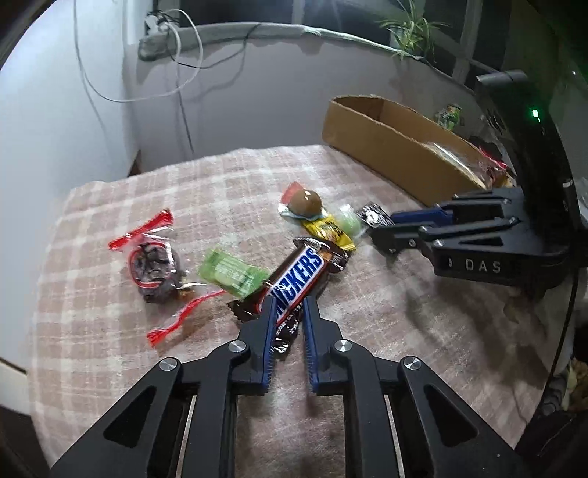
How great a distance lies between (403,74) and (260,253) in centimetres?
82.6

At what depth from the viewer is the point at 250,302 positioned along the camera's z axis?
0.386 feet

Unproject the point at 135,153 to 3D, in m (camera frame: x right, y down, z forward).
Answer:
(-0.414, -0.243, 0.467)

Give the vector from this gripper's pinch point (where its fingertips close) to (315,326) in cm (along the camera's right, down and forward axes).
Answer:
(1.1, 0.0, -3.9)

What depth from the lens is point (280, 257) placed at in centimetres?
15.9

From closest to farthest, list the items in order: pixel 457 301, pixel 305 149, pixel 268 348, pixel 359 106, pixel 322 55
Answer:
pixel 268 348 → pixel 457 301 → pixel 305 149 → pixel 359 106 → pixel 322 55

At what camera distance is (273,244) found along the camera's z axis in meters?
0.165

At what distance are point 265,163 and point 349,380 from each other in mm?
218

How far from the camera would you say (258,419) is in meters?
0.090

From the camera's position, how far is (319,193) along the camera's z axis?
0.682ft

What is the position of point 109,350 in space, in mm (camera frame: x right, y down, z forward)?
(-116, 68, 98)

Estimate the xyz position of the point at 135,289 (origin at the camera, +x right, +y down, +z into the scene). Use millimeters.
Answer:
(-108, 31, 129)

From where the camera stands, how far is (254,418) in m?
0.090

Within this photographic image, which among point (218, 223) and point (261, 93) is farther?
point (261, 93)

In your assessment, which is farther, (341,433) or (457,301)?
(457,301)

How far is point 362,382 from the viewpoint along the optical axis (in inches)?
2.29

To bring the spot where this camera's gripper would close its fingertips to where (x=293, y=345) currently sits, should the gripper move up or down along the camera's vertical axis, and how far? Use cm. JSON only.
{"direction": "down", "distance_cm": 2.3}

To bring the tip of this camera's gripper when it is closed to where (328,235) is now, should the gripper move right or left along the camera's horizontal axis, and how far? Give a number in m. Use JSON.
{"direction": "right", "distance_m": 0.028}

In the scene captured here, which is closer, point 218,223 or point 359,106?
point 218,223

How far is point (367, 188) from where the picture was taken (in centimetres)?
22.3

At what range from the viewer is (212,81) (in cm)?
44.7

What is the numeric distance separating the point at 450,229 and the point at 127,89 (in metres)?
0.673

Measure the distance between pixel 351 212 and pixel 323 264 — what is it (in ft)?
0.241

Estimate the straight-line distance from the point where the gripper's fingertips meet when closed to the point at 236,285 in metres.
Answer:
0.036

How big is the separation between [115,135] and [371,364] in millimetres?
556

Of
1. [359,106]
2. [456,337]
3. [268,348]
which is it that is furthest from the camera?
[359,106]

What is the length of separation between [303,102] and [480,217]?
0.604 m
